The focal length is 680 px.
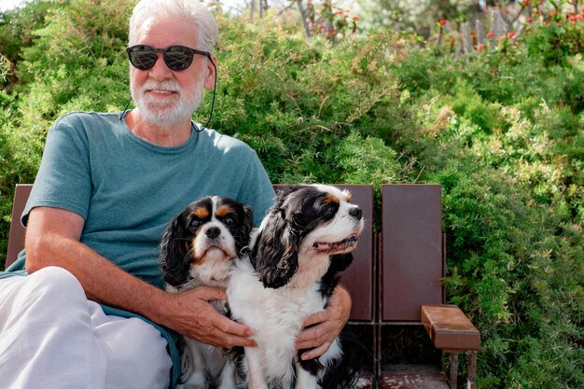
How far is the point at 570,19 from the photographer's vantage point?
21.1 ft

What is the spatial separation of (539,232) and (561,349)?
76 cm

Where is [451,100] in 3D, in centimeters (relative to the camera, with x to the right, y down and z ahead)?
(135, -79, 570)

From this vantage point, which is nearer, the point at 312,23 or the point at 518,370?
the point at 518,370

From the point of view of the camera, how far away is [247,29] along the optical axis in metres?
5.57

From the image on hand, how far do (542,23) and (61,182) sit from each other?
5.42 m

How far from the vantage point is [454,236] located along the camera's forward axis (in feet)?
12.6

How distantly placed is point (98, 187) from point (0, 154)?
5.01 ft

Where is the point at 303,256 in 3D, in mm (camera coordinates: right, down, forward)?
(45, 237, 2604)

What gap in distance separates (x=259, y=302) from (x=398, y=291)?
98cm

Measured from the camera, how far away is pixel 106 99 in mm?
4457

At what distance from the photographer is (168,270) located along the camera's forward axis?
2.83 meters

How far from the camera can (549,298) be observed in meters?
3.75

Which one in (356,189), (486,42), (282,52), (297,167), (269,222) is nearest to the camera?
(269,222)

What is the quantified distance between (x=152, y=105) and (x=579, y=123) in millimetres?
3745

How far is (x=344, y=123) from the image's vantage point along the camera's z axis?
4.34 m

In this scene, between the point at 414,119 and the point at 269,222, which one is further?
the point at 414,119

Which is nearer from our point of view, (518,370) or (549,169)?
(518,370)

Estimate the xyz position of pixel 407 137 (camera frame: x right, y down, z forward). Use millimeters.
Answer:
(761, -376, 4477)

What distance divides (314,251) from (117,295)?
0.83 metres

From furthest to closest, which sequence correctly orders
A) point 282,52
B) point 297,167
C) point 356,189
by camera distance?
point 282,52, point 297,167, point 356,189

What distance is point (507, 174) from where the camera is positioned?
15.8 ft

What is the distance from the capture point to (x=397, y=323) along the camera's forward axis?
338 cm
